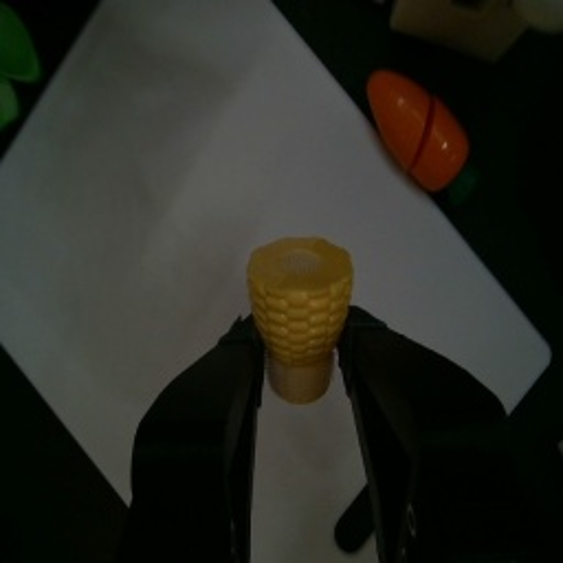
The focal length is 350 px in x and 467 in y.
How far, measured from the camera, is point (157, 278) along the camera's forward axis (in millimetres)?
253

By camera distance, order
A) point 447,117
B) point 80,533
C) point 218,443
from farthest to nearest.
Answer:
1. point 80,533
2. point 447,117
3. point 218,443

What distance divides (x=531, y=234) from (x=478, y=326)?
2.24 inches

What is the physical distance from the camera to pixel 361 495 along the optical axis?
0.23 m

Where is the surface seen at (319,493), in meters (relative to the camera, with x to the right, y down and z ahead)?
(0.027, 0.110, 0.238)

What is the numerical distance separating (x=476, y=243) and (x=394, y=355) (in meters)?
0.17

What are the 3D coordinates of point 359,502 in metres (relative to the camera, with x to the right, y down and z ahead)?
(0.054, 0.113, 0.235)

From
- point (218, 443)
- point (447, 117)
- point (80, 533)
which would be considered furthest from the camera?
point (80, 533)

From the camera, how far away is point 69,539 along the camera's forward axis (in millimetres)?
258

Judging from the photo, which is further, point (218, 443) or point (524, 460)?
point (524, 460)

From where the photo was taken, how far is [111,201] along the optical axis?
0.26m

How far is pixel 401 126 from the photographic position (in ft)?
0.70

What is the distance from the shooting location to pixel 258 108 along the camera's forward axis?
247 millimetres

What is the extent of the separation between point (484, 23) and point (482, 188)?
7.4 centimetres

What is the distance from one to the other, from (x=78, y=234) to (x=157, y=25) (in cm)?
13.2

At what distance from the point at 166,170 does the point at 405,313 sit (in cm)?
18.7

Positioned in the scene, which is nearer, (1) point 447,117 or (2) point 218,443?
(2) point 218,443

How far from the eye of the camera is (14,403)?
26.5 cm

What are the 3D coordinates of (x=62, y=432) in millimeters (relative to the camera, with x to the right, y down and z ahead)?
(-166, 85, 260)

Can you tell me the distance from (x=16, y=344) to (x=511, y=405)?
360 mm

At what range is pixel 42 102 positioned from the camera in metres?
0.27

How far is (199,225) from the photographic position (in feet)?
0.82
